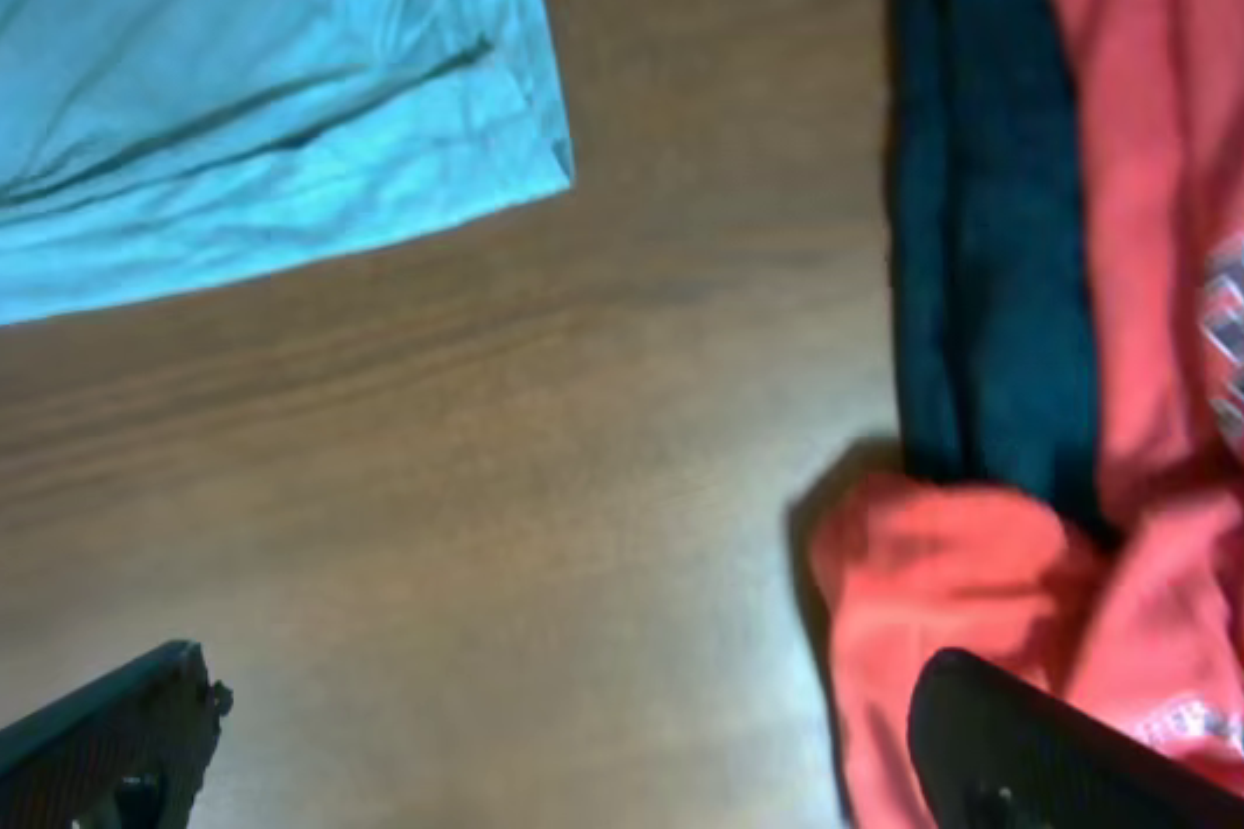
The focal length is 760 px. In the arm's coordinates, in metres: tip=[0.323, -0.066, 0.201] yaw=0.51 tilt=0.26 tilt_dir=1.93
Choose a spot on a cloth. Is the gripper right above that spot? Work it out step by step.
Cloth: at (110, 148)
Going straight down, the gripper lands at: (545, 408)
Offset right in the image ≈ -0.158 m
Offset up in the image ≈ 0.098 m
Image right, in the arm's axes = (cos(yaw), sin(yaw)) = (cos(0.51), sin(0.51)) = (0.873, 0.488)
Image up, in the arm's axes = (-sin(yaw), cos(yaw)) = (-0.488, 0.873)
Move = offset right × image right + offset up × image up = -0.158 × (0.873, 0.488) + 0.098 × (-0.488, 0.873) = (-0.186, 0.008) m
Target = tip + move = (0.323, -0.066) + (-0.186, 0.008) = (0.137, -0.058) m
Distance to move = √((-0.186)² + 0.008²) = 0.186 m
Lined up (within 0.02 m)? 0.186 ≥ 0.02, so no
